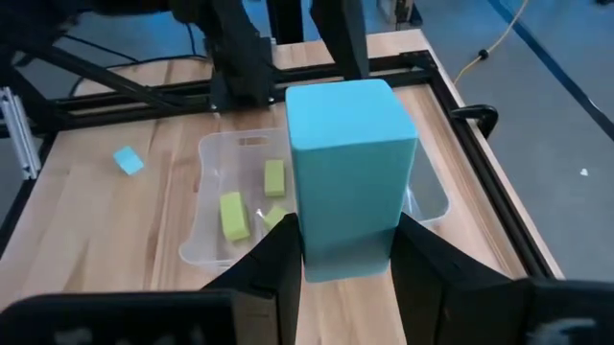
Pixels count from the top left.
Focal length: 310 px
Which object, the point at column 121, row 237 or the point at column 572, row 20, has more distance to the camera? The point at column 572, row 20
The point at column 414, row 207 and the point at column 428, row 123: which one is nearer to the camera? The point at column 414, row 207
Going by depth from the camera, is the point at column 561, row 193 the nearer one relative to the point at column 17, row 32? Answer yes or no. No
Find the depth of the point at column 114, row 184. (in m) 0.518 meters
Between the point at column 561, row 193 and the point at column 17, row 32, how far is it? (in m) 1.881 meters
